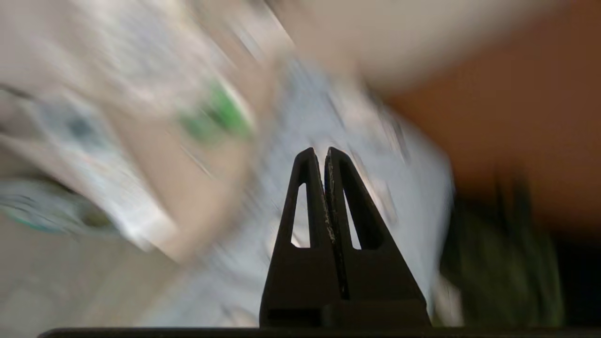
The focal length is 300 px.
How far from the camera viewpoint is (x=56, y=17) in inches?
16.73

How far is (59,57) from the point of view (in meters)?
0.41

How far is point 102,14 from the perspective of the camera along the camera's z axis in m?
0.43

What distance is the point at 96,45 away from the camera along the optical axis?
43.0 centimetres

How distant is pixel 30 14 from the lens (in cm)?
41.5

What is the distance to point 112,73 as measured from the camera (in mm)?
427

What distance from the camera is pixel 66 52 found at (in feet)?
1.37

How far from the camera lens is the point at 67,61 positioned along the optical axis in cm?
41.6

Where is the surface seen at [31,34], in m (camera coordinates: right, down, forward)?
(-0.365, -0.185, 0.410)

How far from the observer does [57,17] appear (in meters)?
0.43
